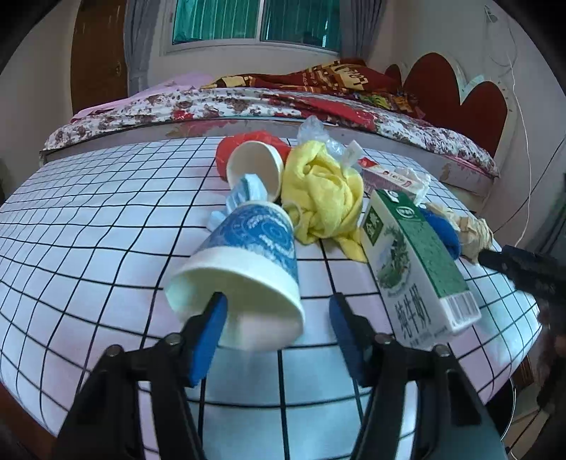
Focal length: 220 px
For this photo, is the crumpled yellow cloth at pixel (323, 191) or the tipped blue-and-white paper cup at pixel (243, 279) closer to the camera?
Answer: The tipped blue-and-white paper cup
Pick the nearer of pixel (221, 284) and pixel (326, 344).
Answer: Pixel (221, 284)
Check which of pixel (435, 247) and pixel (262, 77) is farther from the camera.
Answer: Pixel (262, 77)
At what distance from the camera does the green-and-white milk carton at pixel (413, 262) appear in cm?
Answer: 11.8cm
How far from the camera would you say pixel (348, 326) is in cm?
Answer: 8.6cm
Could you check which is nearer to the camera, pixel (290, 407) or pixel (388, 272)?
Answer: Pixel (290, 407)
